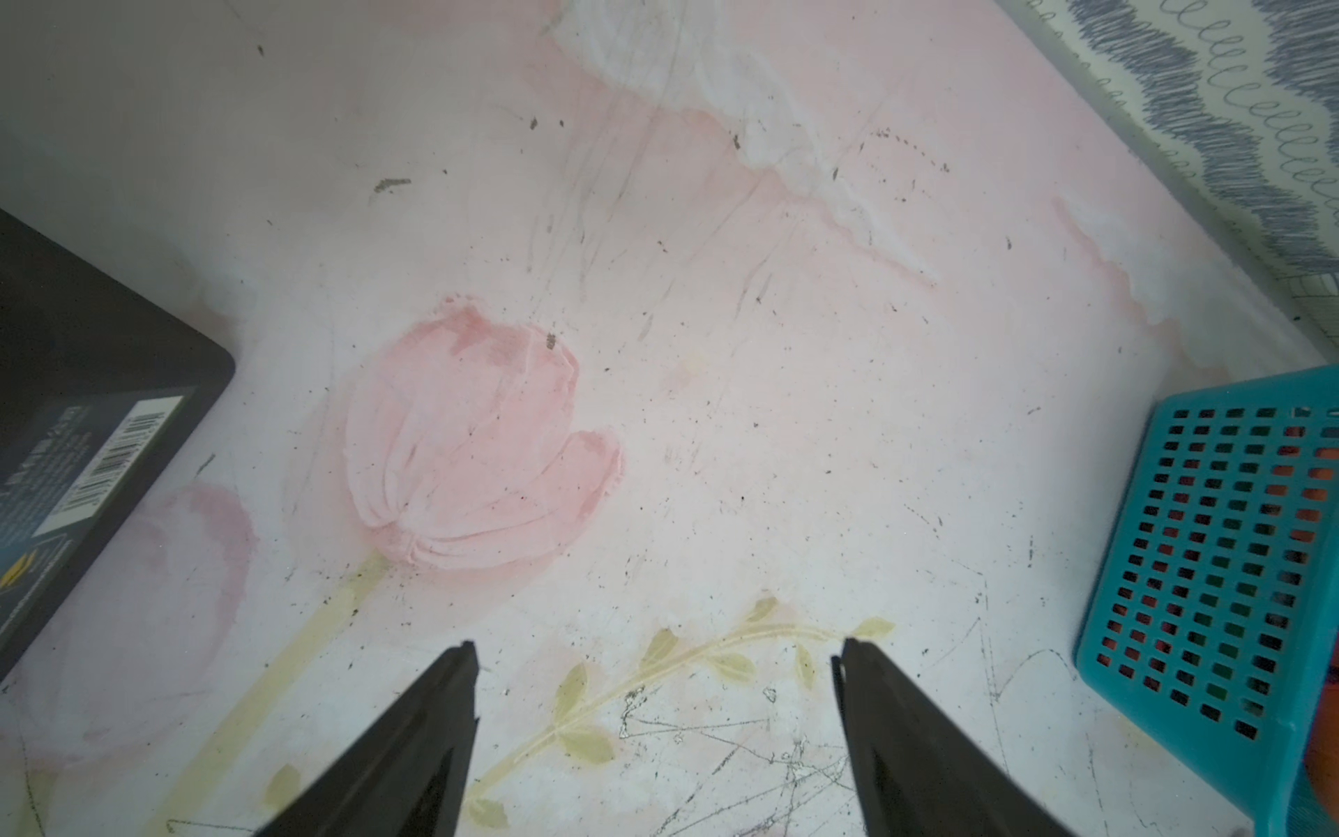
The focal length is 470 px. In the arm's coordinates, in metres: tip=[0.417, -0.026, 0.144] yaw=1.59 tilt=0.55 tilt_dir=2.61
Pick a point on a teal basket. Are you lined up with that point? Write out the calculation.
Teal basket: at (1206, 643)
Spot straight below the gripper: (576, 522)
Gap right in the picture ≈ 0.346 m
Gap up in the picture ≈ -0.077 m
Picture right, in the arm's axes = (cos(yaw), sin(yaw)) = (cos(1.59), sin(1.59)) = (-0.019, 1.000)
Picture up, in the arm's axes = (-sin(yaw), cos(yaw)) = (-1.000, -0.019)
Move = gap right × picture right + gap up × picture up = 0.346 × (-0.019, 1.000) + (-0.077) × (-1.000, -0.019) = (0.070, 0.347) m
Target = tip + move = (0.417, -0.026) + (0.070, 0.347) = (0.487, 0.321) m
Length of the move = √(0.070² + 0.347²) = 0.354 m
Lined up (within 0.02 m)? 0.354 ≥ 0.02, so no
